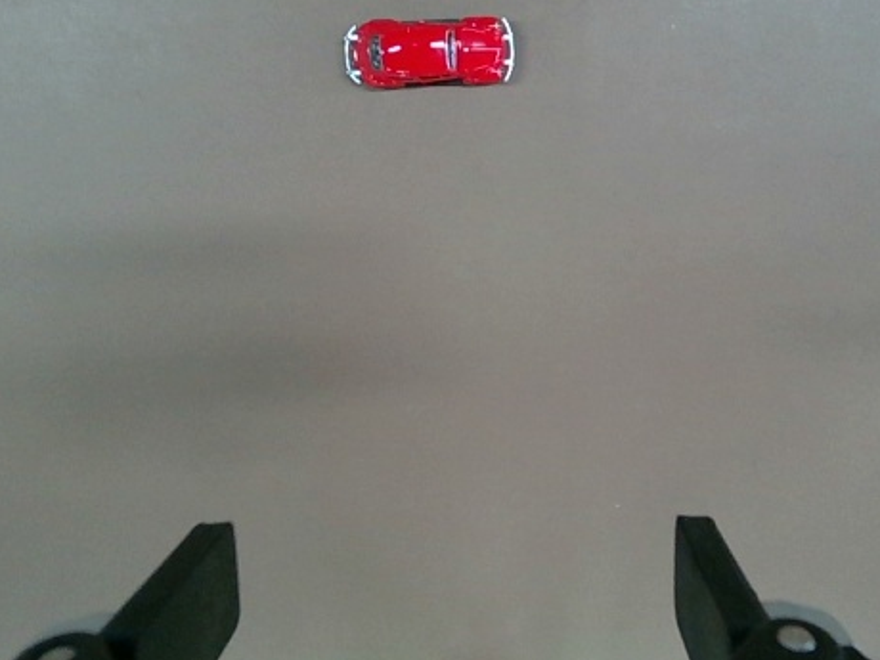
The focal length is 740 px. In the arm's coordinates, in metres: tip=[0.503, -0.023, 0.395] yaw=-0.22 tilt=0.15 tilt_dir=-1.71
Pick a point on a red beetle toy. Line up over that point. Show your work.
Red beetle toy: at (427, 50)
Going straight down, the gripper lands at: (485, 212)
Gap right in the picture ~ -0.036 m
Gap up in the picture ~ 0.116 m
Picture right, in the arm's axes = (cos(yaw), sin(yaw)) = (cos(-0.22), sin(-0.22)) = (0.976, -0.218)
Picture up, in the arm's axes = (-sin(yaw), cos(yaw)) = (0.218, 0.976)
Move = gap right * picture right + gap up * picture up = -0.036 * (0.976, -0.218) + 0.116 * (0.218, 0.976) = (-0.010, 0.121) m
Goal = tip + move = (0.503, -0.023) + (-0.010, 0.121) = (0.493, 0.098) m
Length of the move = sqrt((-0.010)**2 + 0.121**2) = 0.121 m
Lined up before moving (within 0.02 m)? 0.121 >= 0.02, so no
